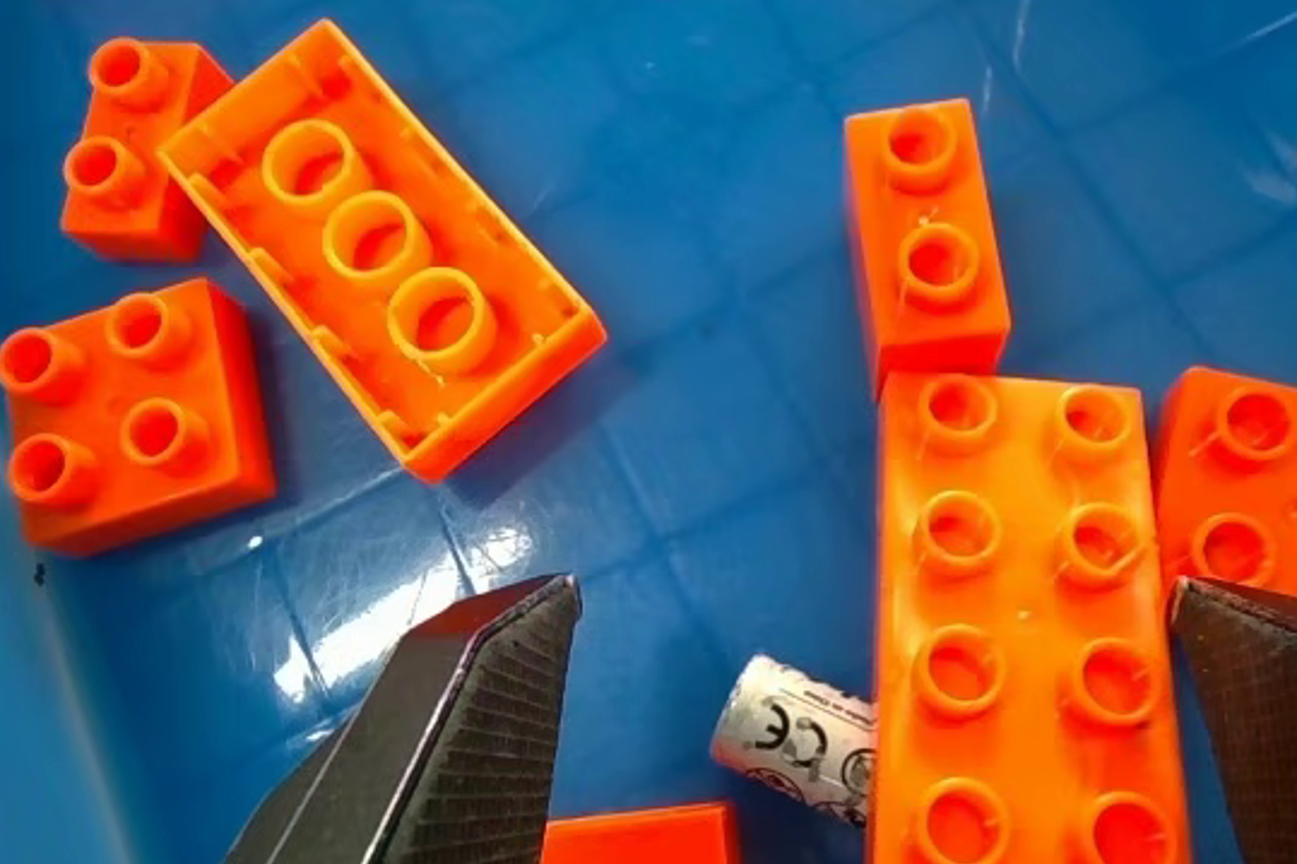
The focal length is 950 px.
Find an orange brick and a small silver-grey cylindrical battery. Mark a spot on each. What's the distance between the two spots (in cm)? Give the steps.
Orange brick: at (427, 306), depth ≈ 12.7 cm
Small silver-grey cylindrical battery: at (790, 730), depth ≈ 11.2 cm
Difference in the image plane ≈ 7.2 cm
Depth difference = 12.7 - 11.2 = 1.5 cm
Distance = √(difference in the image plane² + depth difference²) = √(7.2² + 1.5²) = 7.4 cm
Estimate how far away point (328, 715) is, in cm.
12.8
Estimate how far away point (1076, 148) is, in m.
0.138
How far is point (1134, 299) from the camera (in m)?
0.132
